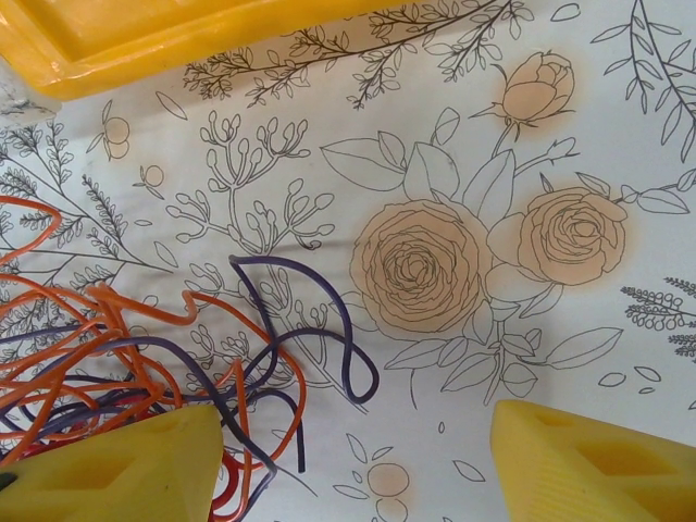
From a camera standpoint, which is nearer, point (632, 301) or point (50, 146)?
point (632, 301)

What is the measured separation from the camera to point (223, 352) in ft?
0.45

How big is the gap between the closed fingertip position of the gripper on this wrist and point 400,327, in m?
0.04

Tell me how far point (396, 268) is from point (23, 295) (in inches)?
5.30

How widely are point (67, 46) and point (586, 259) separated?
13.8cm

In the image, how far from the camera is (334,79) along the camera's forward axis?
0.401 feet

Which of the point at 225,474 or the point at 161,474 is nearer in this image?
the point at 161,474

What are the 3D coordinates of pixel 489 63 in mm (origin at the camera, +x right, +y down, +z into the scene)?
(37, -53, 113)

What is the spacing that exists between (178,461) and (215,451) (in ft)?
0.06

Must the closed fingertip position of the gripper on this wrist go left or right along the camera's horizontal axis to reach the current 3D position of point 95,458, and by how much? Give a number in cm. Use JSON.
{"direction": "left", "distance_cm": 4.4}

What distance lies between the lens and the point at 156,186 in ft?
0.45

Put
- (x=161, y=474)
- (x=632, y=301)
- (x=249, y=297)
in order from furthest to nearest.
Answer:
(x=249, y=297) > (x=632, y=301) > (x=161, y=474)

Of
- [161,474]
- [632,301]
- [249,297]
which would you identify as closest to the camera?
[161,474]

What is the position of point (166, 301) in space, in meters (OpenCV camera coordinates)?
(-0.061, 0.014, 0.140)

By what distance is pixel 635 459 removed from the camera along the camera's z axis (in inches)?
2.74

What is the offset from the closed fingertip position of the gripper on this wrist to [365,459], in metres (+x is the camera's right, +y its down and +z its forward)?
(0.003, 0.025, 0.036)

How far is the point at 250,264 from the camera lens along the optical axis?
0.435 ft

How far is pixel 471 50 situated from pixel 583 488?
0.10 metres

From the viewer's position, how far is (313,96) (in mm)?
124

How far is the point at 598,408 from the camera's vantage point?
114 millimetres

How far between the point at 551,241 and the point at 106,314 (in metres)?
0.14

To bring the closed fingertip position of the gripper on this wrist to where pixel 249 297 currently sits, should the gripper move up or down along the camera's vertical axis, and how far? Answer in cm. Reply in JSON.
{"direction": "up", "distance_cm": 2.4}

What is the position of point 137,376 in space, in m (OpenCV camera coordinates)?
(-0.070, 0.038, 0.138)

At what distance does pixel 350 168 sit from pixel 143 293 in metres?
0.08

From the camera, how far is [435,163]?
0.388 feet

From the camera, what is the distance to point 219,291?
136mm
